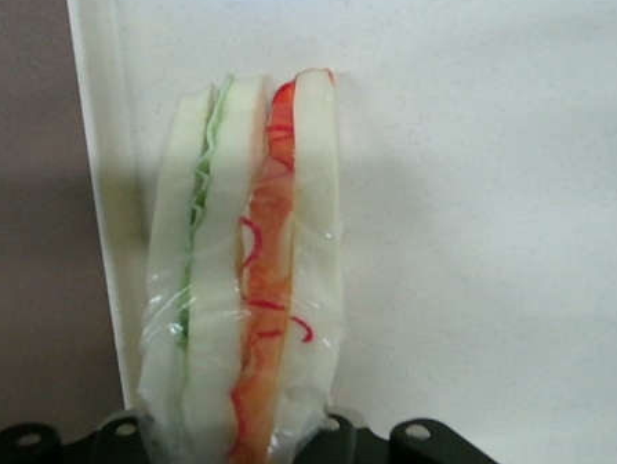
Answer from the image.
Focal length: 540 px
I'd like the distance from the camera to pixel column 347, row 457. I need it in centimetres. Maybe 10.5 cm.
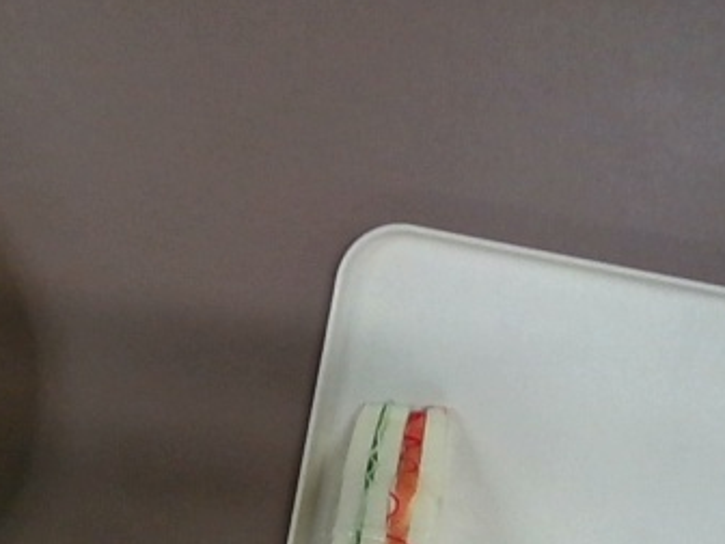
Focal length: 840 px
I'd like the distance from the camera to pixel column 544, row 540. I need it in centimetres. Maybe 45.6 cm.
